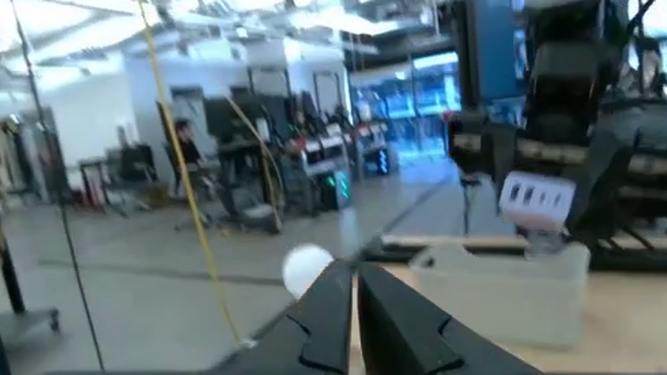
The distance from the camera to the surface at (57, 237) is 521 centimetres.
From the viewpoint of this photo, the surface at (159, 224) is 539 centimetres away.
Measured from the camera, the surface at (95, 241) is 500 centimetres away.
The range from the camera to the surface at (376, 165) is 572 centimetres.
The photo places the surface at (110, 281) at a depth of 352 centimetres.
